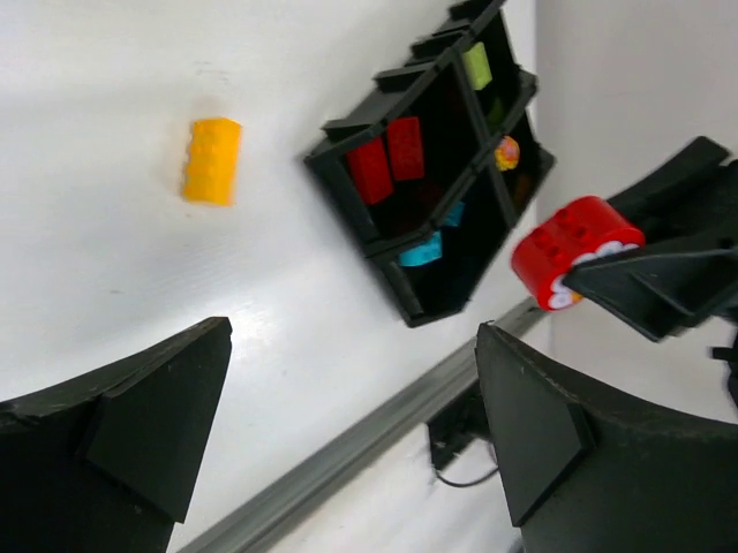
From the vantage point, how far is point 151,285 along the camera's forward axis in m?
0.342

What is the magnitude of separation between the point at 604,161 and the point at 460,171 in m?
0.386

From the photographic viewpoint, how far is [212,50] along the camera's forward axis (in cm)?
34.8

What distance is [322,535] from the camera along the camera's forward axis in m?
0.513

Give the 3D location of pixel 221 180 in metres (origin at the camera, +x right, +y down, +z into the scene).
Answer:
(-0.111, -0.076, 0.342)

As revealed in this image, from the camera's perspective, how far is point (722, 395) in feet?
2.347

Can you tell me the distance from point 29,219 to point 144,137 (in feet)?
0.305

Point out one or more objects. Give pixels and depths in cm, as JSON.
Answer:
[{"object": "green brick", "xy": [477, 66], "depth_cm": 55.8}, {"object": "tray", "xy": [340, 196], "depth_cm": 42.0}]

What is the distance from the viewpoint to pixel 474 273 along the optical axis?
0.541 metres

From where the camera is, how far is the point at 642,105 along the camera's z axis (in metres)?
0.667

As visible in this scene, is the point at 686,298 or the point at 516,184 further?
the point at 516,184

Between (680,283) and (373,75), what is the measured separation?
0.352m

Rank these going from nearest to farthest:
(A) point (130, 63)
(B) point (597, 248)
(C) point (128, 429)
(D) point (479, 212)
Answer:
(C) point (128, 429)
(B) point (597, 248)
(A) point (130, 63)
(D) point (479, 212)

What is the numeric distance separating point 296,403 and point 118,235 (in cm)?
23.9

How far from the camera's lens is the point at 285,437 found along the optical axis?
0.462 m

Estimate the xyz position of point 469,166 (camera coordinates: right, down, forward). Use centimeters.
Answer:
(10.8, -12.2, 48.3)

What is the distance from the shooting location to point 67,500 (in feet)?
0.231

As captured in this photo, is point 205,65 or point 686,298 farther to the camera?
point 205,65
